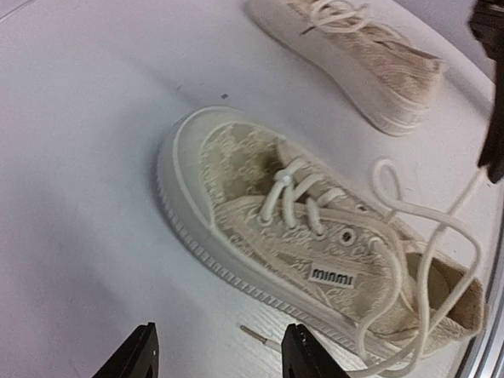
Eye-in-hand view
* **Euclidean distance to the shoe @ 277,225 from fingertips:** 7.7cm
